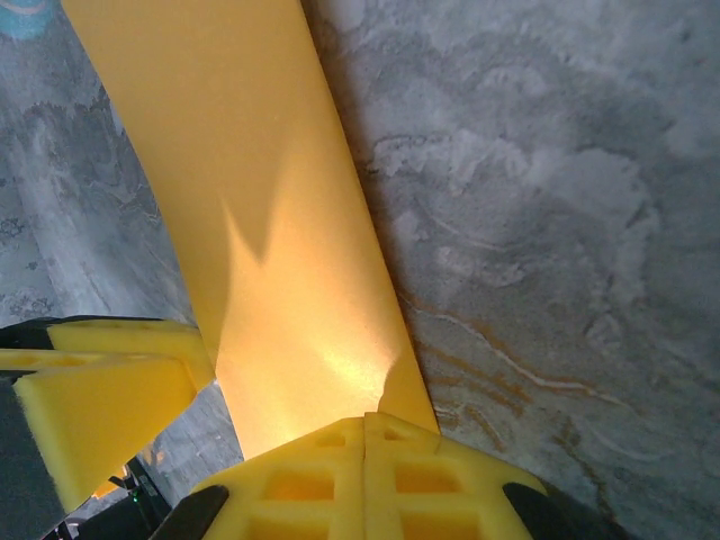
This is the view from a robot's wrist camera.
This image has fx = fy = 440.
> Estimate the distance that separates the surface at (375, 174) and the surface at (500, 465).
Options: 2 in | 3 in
2 in
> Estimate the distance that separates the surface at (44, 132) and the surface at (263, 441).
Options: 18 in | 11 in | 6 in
11 in
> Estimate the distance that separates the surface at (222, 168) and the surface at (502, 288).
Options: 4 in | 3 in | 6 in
3 in
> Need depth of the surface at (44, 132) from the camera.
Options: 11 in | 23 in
11 in
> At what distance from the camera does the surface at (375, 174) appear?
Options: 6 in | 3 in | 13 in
3 in
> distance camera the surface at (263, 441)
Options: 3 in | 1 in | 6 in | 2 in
6 in
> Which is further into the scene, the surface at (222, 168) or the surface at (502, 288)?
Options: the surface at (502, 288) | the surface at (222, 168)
the surface at (222, 168)
